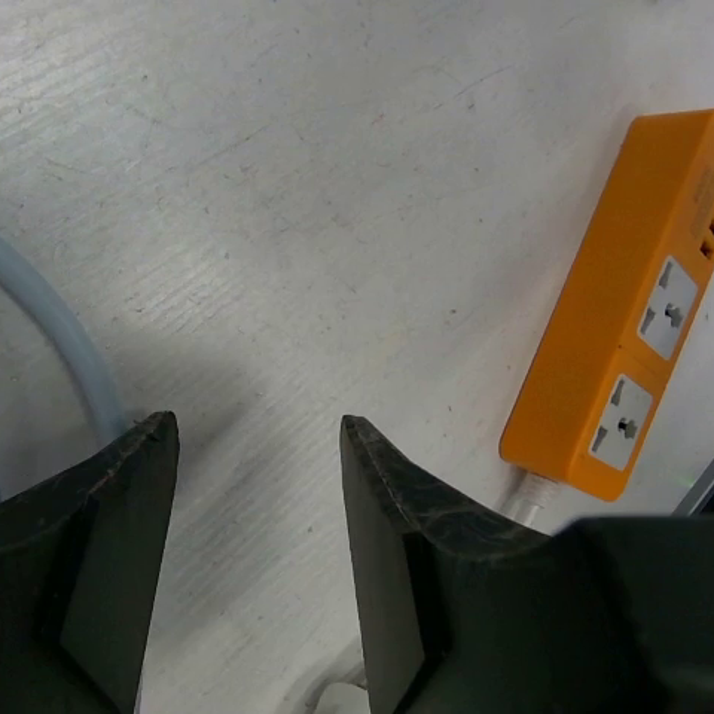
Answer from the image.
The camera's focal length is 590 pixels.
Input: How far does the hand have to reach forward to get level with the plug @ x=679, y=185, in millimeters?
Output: The approach-axis offset between the TCP and the plug @ x=679, y=185 is 112 millimeters.
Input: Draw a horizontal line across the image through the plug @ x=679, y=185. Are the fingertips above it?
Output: No.
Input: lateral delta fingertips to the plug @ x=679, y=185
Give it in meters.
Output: In the left-right direction, the plug @ x=679, y=185 is displaced from the claw by 0.157 meters right.
